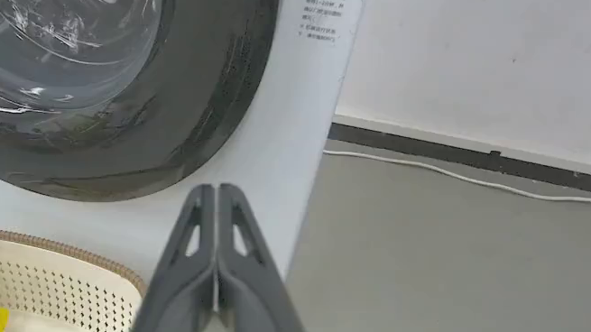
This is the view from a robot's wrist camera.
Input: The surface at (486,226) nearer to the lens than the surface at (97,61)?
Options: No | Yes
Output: No
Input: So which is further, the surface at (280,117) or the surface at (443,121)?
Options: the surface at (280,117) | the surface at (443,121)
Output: the surface at (443,121)
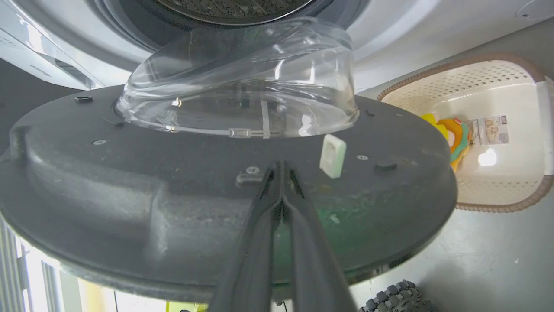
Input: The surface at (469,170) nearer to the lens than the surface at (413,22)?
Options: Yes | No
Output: No
